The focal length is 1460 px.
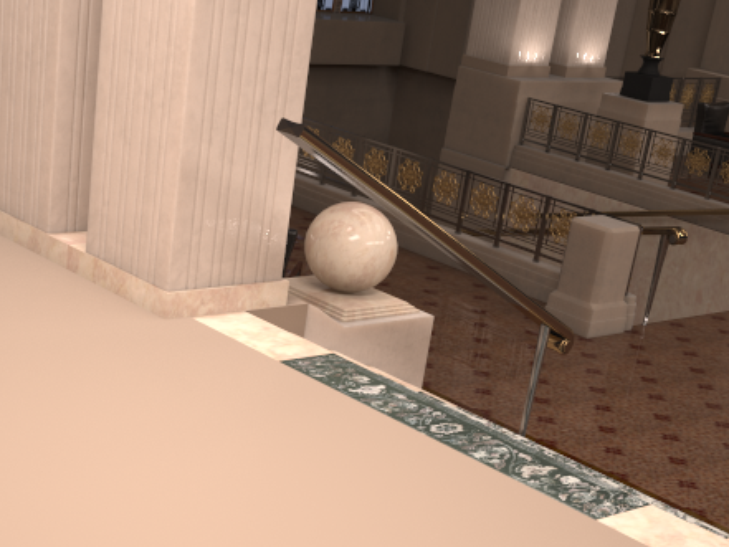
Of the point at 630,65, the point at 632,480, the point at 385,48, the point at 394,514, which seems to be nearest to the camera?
the point at 394,514

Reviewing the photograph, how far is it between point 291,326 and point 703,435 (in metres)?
3.27

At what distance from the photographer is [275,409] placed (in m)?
5.87

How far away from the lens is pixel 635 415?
9.56 m

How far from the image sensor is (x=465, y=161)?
1815 centimetres

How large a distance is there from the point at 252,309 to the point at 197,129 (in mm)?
958

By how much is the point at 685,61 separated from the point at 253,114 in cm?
1587

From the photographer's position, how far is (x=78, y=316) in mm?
6691

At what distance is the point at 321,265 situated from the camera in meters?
7.95

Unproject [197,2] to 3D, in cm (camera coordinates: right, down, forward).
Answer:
(-72, -114, 653)

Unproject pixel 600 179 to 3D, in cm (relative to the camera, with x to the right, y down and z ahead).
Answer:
(259, -99, 1685)

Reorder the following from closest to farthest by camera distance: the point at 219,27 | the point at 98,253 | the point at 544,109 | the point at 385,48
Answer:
the point at 219,27
the point at 98,253
the point at 544,109
the point at 385,48

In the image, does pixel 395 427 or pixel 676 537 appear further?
pixel 395 427

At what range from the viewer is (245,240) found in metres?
7.07

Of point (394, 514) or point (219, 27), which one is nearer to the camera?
point (394, 514)

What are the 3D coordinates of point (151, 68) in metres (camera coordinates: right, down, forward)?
(-0.96, -0.90, 6.77)

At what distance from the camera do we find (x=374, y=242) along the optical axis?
7.91 m

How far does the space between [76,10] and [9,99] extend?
2.24 ft

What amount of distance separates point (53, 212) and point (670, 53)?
51.9ft

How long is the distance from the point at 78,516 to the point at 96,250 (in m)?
2.78

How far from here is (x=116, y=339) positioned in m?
6.44

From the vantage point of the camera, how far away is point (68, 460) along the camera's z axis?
506cm
